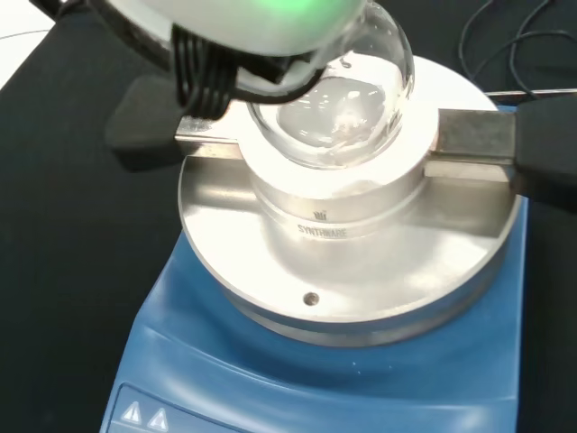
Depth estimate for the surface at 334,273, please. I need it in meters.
Roughly 0.208 m
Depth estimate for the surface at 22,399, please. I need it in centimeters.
Roughly 27.7 cm
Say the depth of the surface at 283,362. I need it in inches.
Roughly 8.9 in
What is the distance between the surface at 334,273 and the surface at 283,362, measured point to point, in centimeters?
Roughly 4.6 cm
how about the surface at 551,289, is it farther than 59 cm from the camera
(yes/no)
No
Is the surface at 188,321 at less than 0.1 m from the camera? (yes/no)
No
